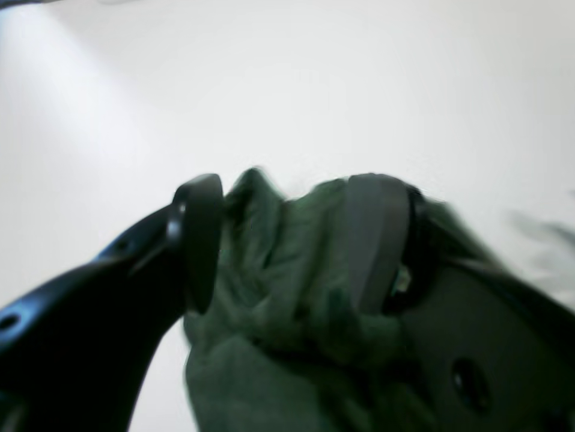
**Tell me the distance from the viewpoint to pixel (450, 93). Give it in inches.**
13.7 inches

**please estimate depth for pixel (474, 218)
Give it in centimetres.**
26.2 centimetres

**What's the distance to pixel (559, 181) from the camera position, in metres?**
0.275 metres

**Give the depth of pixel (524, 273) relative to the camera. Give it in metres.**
0.233 metres

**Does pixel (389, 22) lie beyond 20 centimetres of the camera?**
yes

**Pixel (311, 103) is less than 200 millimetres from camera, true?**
no

